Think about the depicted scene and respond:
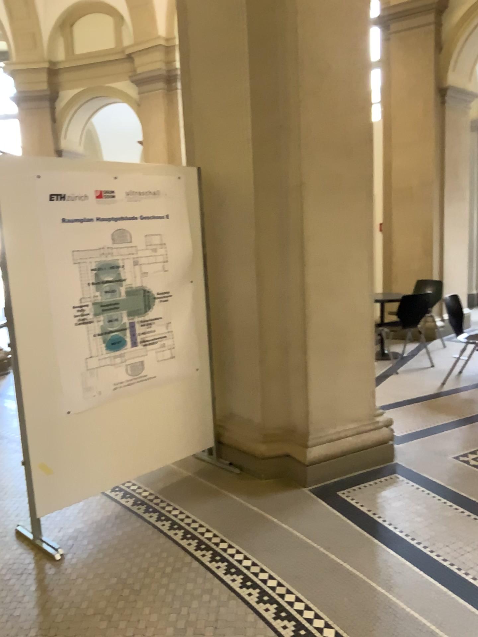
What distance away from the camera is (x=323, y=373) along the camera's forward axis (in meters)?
3.28

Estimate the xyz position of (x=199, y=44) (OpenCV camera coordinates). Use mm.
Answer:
(-250, -1664, 3271)

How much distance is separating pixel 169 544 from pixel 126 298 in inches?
51.5

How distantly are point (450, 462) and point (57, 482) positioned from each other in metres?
2.38

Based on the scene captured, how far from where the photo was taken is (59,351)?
273cm

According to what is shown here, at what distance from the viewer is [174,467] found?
3.43 m

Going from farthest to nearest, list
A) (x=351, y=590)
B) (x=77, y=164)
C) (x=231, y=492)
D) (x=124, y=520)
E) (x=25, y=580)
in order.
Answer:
(x=231, y=492) → (x=124, y=520) → (x=77, y=164) → (x=25, y=580) → (x=351, y=590)

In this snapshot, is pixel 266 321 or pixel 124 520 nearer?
pixel 124 520

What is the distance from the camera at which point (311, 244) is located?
124 inches

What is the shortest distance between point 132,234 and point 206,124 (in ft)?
3.05

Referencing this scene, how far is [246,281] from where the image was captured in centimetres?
328

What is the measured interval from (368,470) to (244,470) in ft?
2.56

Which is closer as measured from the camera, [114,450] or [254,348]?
[114,450]

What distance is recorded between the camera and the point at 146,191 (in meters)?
3.01

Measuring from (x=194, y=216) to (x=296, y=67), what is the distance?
1.03 meters

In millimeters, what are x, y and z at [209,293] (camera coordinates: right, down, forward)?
(-207, -154, 3578)

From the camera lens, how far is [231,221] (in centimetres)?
333

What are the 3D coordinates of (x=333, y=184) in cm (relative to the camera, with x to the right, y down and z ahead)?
(55, -78, 314)

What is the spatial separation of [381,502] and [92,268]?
2.03m

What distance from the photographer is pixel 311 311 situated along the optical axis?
319cm

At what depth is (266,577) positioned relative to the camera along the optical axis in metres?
2.38

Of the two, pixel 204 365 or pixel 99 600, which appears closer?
pixel 99 600

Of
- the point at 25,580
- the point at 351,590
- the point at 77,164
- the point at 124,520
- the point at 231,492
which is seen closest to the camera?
the point at 351,590
